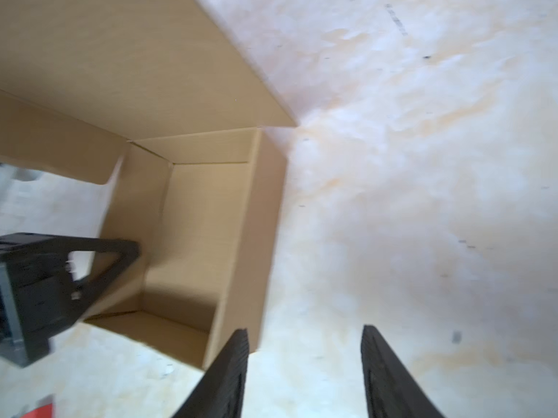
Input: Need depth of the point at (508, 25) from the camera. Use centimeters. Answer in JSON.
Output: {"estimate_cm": 15.8}
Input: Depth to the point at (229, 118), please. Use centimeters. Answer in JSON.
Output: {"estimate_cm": 17.1}
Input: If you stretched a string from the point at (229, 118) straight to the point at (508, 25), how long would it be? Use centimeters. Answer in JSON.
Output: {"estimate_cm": 21.0}
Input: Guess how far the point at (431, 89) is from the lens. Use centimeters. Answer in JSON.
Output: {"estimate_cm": 17.5}
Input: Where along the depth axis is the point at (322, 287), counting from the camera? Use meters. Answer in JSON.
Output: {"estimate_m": 0.179}
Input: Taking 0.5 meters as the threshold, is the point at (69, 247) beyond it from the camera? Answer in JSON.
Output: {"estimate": false}
